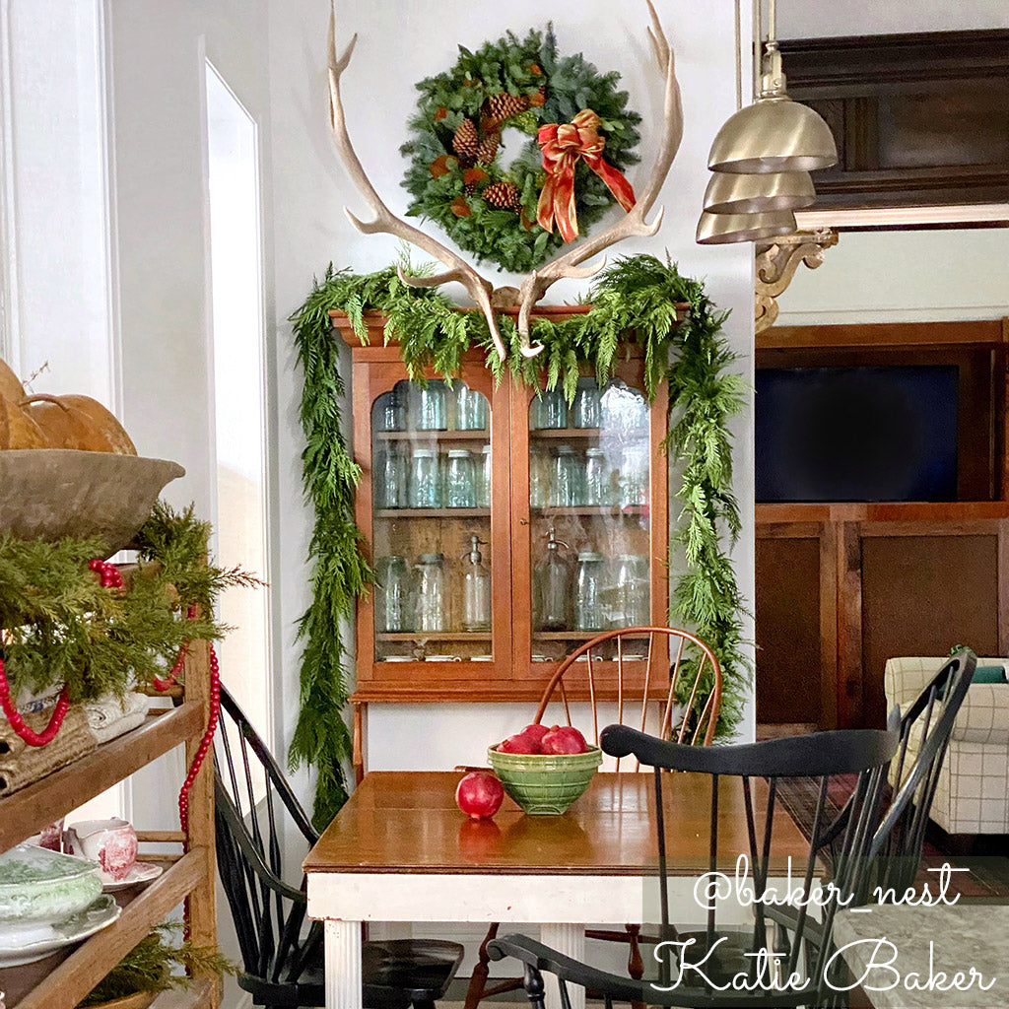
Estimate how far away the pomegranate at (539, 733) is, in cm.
239.1
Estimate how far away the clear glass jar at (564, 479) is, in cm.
356.4
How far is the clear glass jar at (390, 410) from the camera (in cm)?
357.2
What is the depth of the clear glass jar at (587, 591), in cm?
355.5
